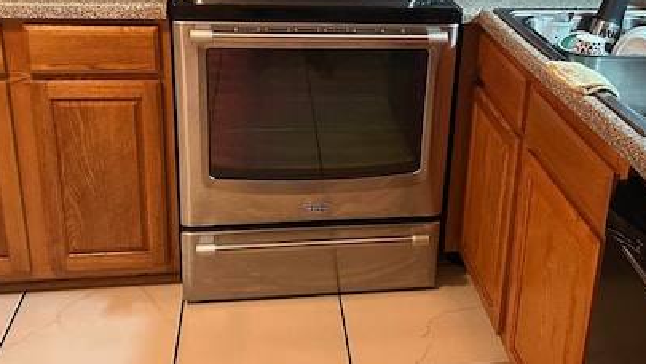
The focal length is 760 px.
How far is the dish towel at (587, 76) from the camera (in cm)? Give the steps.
Endpoints: (547, 61), (617, 97)
Real size ~ 14.8 cm
Size in pixels = sqrt((617 - 547)**2 + (97 - 61)**2) = 79 px
Distance = focal length * real size / size in pixels = 760 * 14.8 / 79 = 142.4 cm
